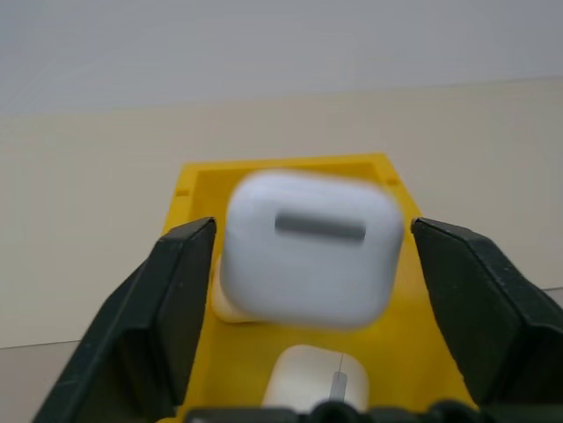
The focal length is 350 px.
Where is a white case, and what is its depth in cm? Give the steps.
Position in the image: (307, 257)
Edge pixels: (223, 242), (399, 256)
Apparent size = √((399 − 223)² + (256 − 242)²) = 177 px
Real size ≈ 4.8 cm
Depth = focal length × real size / apparent size = 350 × 4.8 / 177 = 9.5 cm
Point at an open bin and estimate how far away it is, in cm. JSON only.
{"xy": [195, 181], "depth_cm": 20.5}
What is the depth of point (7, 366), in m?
0.182
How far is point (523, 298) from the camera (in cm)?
6.2
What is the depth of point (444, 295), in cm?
8.1
